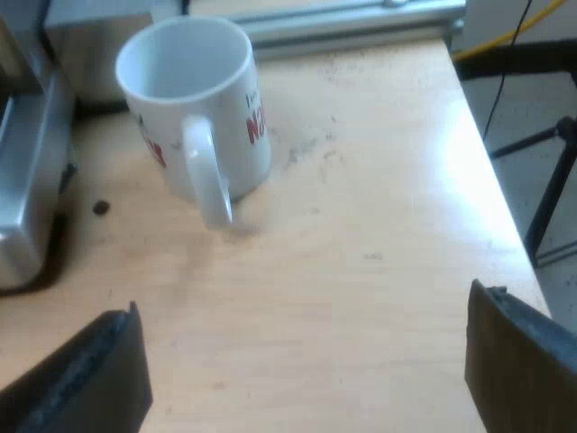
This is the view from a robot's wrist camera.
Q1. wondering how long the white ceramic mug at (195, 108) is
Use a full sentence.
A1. At its longest, the white ceramic mug at (195, 108) measures roughly 12.2 cm.

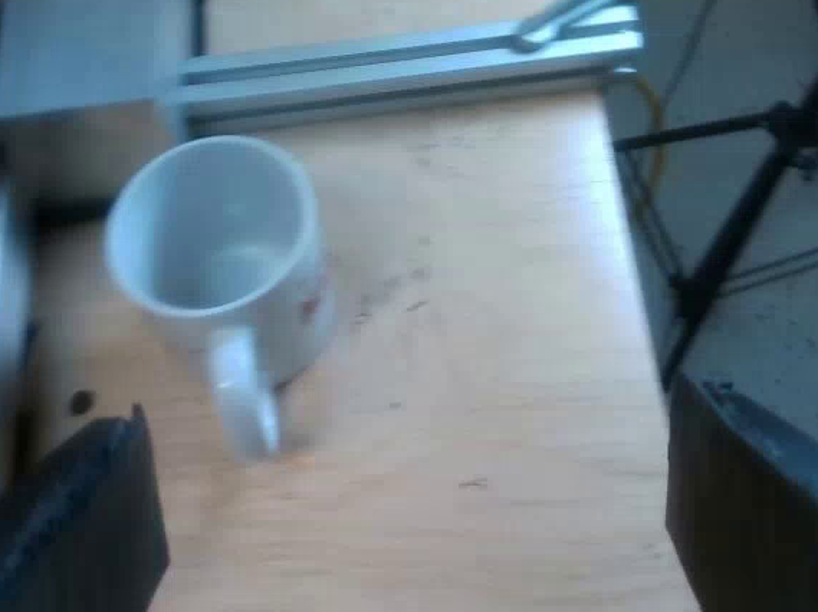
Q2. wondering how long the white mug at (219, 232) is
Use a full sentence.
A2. At its longest, the white mug at (219, 232) measures roughly 11.9 cm.

